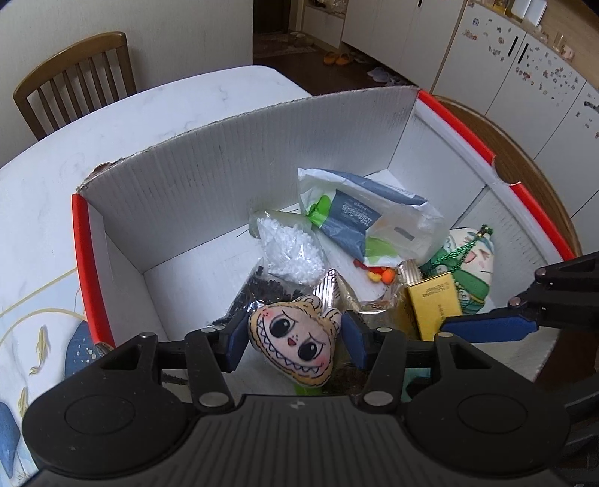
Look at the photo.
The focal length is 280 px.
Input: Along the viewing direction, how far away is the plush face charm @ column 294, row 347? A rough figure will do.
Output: 0.13 metres
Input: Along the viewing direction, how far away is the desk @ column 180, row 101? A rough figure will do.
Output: 0.34 metres
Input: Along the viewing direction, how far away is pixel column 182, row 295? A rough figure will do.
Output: 0.21 metres
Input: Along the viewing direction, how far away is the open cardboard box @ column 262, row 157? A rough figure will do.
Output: 0.19 metres
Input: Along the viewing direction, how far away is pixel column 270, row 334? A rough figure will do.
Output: 0.13 metres
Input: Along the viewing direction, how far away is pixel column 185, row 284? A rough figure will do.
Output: 0.21 metres
